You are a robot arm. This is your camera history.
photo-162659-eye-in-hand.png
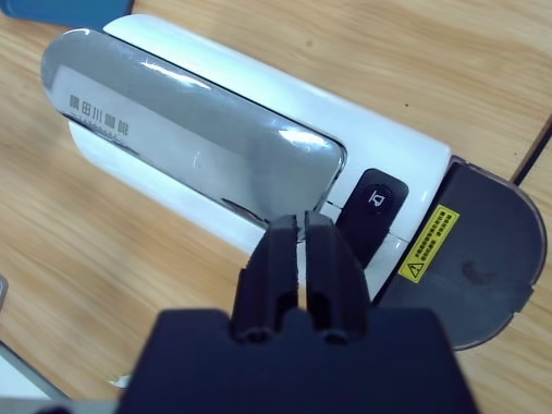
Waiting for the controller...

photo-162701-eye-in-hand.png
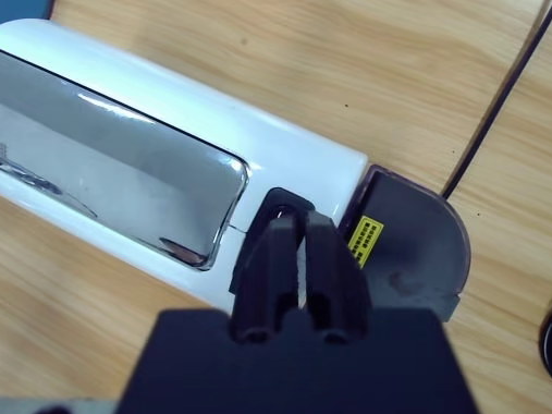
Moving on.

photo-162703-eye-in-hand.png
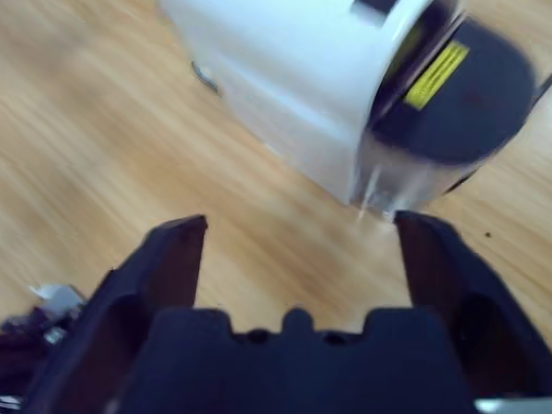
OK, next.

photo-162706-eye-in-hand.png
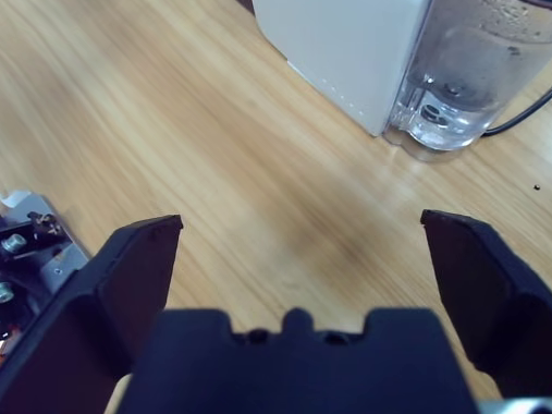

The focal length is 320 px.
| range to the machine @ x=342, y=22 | 23.5 centimeters. |
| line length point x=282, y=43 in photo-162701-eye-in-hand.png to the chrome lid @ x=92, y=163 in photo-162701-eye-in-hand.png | 27.0 centimeters. |
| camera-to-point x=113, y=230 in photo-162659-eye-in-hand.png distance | 44.5 centimeters. |
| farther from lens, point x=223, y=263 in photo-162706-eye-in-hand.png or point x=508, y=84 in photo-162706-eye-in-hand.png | Point x=223, y=263 in photo-162706-eye-in-hand.png. |
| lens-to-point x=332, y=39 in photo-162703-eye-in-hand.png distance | 17.5 centimeters. |
